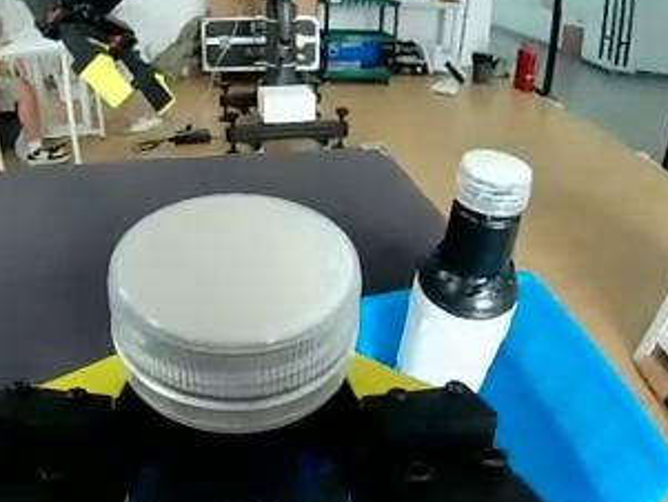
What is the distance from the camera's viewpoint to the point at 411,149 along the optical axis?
109.45 inches

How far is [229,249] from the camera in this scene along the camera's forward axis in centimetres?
8.5

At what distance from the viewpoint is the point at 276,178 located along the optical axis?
636 millimetres

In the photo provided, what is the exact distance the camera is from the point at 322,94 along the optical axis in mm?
3562

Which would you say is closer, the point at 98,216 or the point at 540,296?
the point at 540,296

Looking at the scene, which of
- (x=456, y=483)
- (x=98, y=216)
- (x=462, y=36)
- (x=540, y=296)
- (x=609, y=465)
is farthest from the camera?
(x=462, y=36)

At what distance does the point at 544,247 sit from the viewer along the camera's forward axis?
199.7 centimetres

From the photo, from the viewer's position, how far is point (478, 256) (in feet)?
0.786

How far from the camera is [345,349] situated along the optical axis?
3.49 inches

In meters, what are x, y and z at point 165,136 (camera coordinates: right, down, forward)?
(-1.026, -0.692, 2.679)

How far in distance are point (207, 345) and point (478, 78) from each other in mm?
4589

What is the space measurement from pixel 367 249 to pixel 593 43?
152.69 inches

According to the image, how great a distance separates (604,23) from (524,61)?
37.86 inches

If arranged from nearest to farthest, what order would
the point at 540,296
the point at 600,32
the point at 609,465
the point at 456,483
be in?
the point at 456,483 → the point at 609,465 → the point at 540,296 → the point at 600,32

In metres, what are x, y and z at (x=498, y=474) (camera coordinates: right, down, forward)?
(0.030, 0.040, 0.074)

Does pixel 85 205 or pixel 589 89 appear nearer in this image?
pixel 85 205

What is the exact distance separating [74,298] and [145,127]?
2712mm

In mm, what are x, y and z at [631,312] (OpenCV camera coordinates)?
(1213, 286, 1622)

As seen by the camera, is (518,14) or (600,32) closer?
(600,32)

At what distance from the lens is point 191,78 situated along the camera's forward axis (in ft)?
12.167

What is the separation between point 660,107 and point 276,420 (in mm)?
3785

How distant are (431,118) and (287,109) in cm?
123.3

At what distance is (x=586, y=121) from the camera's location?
3501 millimetres
